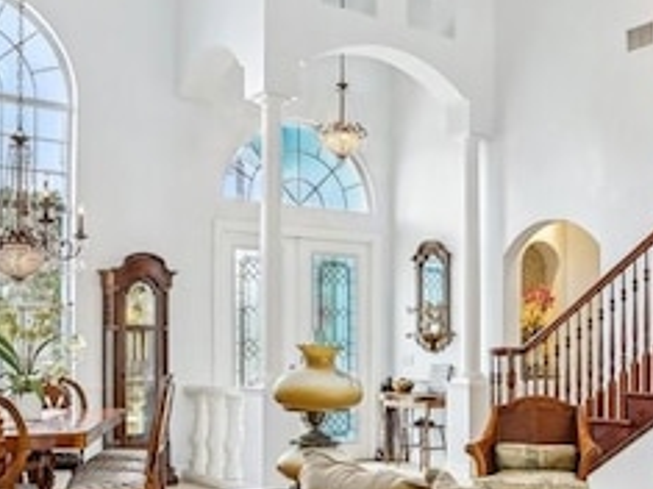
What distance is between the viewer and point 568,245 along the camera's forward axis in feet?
35.7

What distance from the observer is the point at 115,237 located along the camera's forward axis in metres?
8.12

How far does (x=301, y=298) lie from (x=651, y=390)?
4.48 m

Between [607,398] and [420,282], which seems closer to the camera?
[607,398]

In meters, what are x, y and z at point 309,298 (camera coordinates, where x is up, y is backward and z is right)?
(-0.58, -9.62, -0.16)

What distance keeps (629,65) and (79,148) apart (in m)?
4.50

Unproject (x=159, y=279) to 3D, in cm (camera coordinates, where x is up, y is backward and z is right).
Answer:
(-32, -806, -140)

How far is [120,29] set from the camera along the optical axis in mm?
8347

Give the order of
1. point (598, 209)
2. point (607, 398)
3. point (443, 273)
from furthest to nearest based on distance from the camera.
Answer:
point (443, 273) → point (598, 209) → point (607, 398)

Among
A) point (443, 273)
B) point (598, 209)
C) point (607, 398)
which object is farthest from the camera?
point (443, 273)

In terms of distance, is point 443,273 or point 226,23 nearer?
point 226,23

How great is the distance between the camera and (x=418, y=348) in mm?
10008

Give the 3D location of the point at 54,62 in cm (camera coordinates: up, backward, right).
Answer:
(147, -816, -223)

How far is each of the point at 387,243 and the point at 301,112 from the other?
5.47 feet

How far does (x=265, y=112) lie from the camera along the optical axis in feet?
23.0

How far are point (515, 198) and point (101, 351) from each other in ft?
12.3

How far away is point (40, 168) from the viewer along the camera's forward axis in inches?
315

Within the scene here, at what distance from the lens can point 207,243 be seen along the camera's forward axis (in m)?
8.60

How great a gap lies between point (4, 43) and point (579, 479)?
18.9 ft

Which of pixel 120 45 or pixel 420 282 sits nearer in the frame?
pixel 120 45

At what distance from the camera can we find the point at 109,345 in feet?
25.9

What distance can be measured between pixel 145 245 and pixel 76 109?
1.24 meters

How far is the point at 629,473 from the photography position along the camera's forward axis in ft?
19.2
